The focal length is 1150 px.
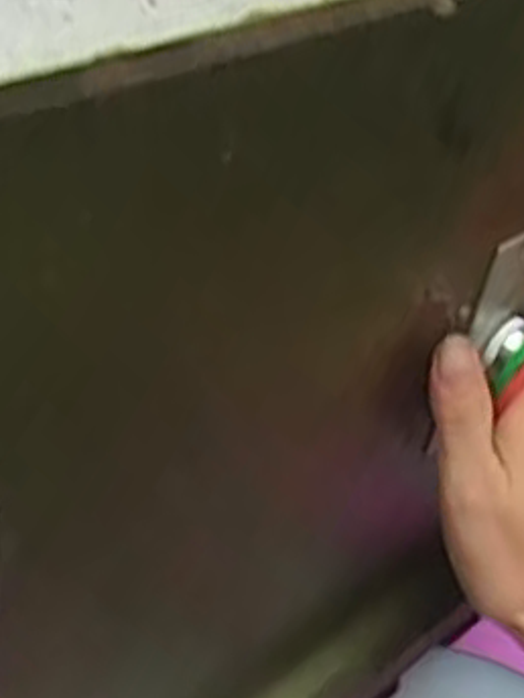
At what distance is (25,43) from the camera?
0.764 ft

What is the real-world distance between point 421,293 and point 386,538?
130mm

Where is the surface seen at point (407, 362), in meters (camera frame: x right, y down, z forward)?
(0.053, 0.005, 0.429)

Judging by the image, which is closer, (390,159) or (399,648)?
(390,159)

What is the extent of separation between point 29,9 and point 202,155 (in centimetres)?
4.7

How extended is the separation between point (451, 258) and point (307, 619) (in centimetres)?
20.1

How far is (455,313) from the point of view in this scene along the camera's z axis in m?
0.407

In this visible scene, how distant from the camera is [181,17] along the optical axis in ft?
0.843

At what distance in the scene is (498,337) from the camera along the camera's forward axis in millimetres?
438

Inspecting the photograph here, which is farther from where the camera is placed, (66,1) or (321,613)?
(321,613)

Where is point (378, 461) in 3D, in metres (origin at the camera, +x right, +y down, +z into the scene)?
(0.047, 0.046, 0.466)

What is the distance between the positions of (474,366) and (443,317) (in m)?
0.020

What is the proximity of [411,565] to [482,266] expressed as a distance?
0.498 feet

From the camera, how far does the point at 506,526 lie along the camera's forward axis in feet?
1.274

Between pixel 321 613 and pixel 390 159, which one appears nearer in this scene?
pixel 390 159

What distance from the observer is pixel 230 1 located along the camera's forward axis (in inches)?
10.53

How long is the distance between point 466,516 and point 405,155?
127 millimetres

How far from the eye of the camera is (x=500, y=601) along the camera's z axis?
39.4 cm

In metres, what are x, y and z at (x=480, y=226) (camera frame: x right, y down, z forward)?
(0.070, -0.038, 0.382)

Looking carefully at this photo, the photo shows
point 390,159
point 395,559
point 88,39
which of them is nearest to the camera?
point 88,39

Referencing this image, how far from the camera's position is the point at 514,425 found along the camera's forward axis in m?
0.410

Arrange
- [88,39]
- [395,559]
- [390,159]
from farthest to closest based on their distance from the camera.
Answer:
[395,559], [390,159], [88,39]

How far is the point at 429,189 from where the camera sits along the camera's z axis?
360 mm
